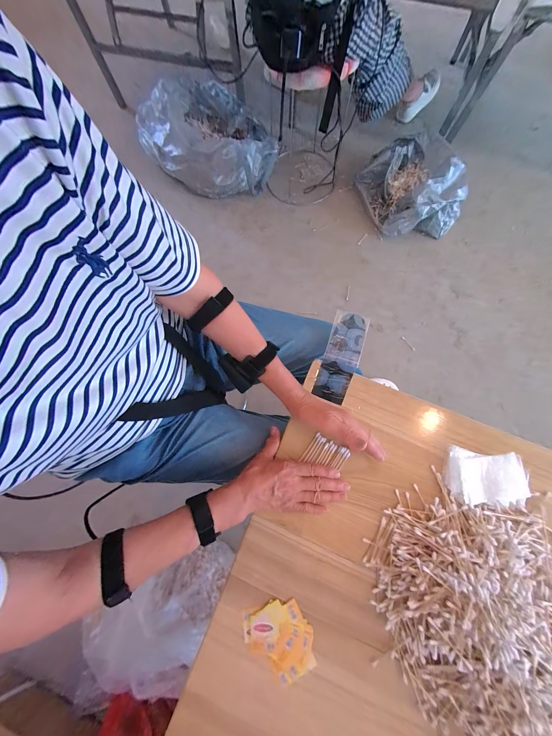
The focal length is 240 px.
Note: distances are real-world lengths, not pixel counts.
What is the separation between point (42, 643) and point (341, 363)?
4.345ft

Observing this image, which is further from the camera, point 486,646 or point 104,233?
point 486,646

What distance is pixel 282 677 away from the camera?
1.116 feet

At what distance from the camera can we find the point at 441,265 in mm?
1069

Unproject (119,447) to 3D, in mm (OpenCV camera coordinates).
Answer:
(-220, 112, 331)

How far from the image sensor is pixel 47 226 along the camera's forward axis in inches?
6.17

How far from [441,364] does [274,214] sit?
1.009 m

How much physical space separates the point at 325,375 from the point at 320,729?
1.655 feet

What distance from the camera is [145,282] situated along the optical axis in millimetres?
251

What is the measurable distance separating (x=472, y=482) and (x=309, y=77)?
1.168m

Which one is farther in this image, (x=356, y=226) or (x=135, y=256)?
(x=356, y=226)

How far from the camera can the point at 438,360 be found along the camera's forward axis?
3.140 ft

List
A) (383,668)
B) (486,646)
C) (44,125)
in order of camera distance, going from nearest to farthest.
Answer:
(44,125), (486,646), (383,668)

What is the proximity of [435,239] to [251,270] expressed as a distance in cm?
86.0

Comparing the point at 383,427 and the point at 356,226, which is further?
the point at 356,226

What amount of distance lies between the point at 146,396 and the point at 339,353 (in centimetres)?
33.0

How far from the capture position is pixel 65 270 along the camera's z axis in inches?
7.08

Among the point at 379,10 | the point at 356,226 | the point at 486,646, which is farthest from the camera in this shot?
the point at 356,226

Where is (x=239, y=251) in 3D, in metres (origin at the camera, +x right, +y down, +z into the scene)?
(-0.174, -0.558, 1.124)

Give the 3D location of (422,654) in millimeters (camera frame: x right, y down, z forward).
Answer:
(210, 410, 337)

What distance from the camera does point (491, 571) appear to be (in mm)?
325

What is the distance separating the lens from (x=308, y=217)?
110.9cm

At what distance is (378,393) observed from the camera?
43.3 cm
